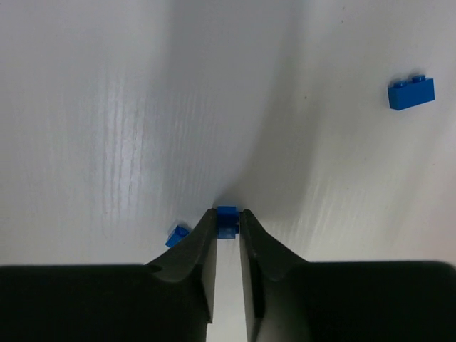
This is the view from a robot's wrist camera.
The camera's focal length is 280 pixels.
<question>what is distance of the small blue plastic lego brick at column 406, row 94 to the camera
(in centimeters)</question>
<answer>~12.0 cm.</answer>
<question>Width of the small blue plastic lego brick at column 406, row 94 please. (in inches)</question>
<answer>~0.5 in.</answer>
